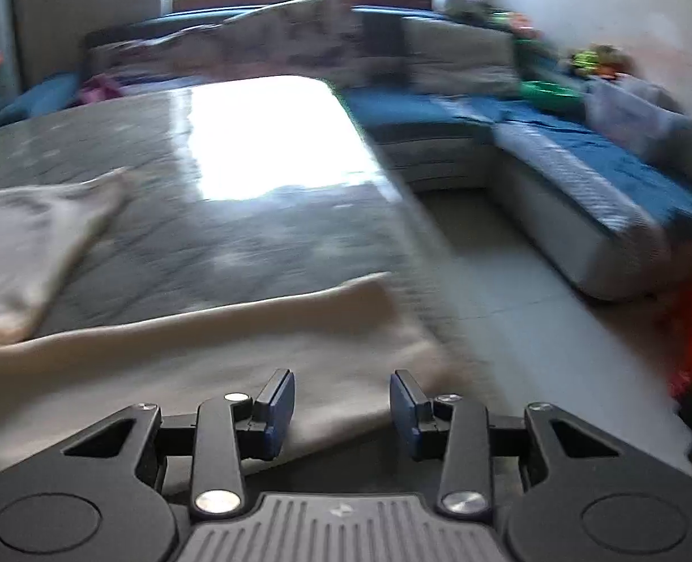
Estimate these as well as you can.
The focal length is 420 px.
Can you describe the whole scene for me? A dark two-fingered gripper points toward a shiny, dark patterned tabletop with light-coloured cloth lying on it. Behind and to the right of the table is a corner sofa with blue covers and cushions, with a plastic bin and some colourful items on its right side. The floor is pale and the room looks like a living room.
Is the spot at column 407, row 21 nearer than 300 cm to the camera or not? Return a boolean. True
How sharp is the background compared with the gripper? The background is blurry, while the gripper in the foreground looks fairly sharp.
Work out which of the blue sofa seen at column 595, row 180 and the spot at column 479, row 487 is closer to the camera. The spot at column 479, row 487.
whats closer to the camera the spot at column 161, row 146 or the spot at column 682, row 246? The spot at column 161, row 146.
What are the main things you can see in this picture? Gripper, table, cloths, sofa, cushions, tiled floor
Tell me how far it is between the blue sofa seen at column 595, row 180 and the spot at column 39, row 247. About 140.7 cm.
